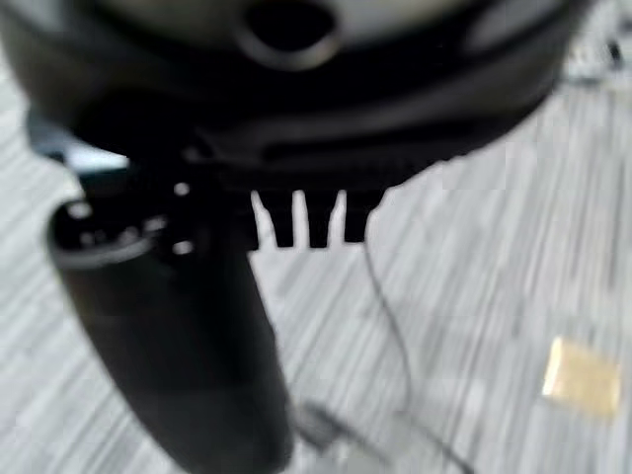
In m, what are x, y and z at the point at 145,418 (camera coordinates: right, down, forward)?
(-0.055, 0.055, 0.097)

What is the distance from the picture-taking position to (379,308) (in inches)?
25.92

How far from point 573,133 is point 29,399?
1.499 meters

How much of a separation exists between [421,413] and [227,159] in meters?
0.627

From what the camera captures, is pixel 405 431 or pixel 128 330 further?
pixel 405 431

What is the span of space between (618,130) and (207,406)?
118.1cm

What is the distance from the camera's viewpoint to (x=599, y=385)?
0.545 m

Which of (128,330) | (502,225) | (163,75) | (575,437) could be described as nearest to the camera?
(163,75)

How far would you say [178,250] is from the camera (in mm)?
71

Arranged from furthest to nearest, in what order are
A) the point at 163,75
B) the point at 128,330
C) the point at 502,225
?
the point at 502,225 > the point at 128,330 > the point at 163,75

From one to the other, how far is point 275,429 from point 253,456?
12 millimetres

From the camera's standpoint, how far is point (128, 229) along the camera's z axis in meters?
0.069

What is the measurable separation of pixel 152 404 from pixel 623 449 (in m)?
0.753

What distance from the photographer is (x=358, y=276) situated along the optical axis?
702mm

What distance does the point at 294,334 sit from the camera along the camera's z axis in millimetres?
655

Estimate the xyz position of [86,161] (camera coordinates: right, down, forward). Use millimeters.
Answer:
(-48, -18, 63)

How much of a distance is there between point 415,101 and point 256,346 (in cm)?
7.7

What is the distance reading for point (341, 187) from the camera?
0.253 feet

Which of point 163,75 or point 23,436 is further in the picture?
point 23,436

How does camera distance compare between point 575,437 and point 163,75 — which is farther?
point 575,437

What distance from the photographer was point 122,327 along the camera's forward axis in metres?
0.073

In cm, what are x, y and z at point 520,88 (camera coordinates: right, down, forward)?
(3.6, -2.8, 5.2)

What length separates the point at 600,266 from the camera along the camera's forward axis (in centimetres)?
64.3
